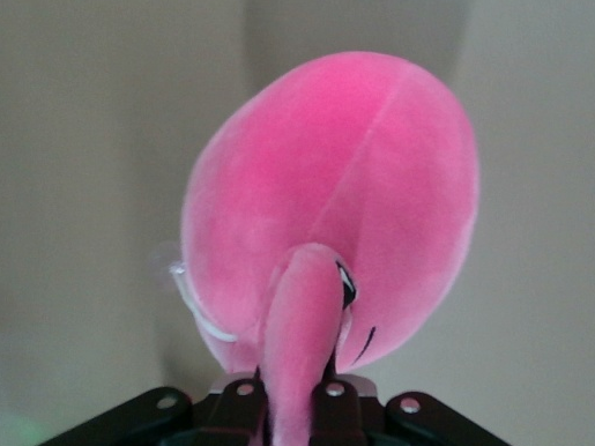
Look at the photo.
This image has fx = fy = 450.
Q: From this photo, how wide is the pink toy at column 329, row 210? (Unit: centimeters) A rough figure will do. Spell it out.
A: Thirteen centimetres
